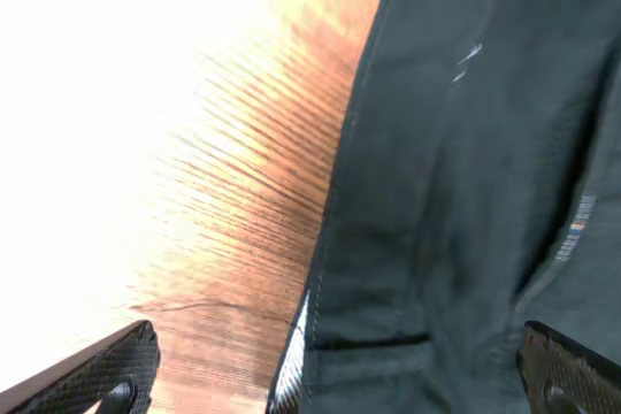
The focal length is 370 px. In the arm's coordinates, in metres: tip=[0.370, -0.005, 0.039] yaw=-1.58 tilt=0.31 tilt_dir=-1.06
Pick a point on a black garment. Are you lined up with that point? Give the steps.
Black garment: pixel (518, 212)
Going straight down, the gripper lands at: (301, 255)
Gap right in the picture ≈ 0.096 m
Gap up in the picture ≈ 0.011 m
Picture right, in the arm's axes = (cos(yaw), sin(yaw)) = (cos(-1.58), sin(-1.58)) = (-0.009, -1.000)
Picture up, in the arm's axes = (-sin(yaw), cos(yaw)) = (1.000, -0.009)
Move = gap right × picture right + gap up × picture up = 0.096 × (-0.009, -1.000) + 0.011 × (1.000, -0.009) = (0.010, -0.096) m
Target = tip + move = (0.370, -0.005) + (0.010, -0.096) = (0.380, -0.101) m
Length of the move = √(0.010² + (-0.096)²) = 0.097 m
Lined up (within 0.02 m)? 0.097 ≥ 0.02, so no
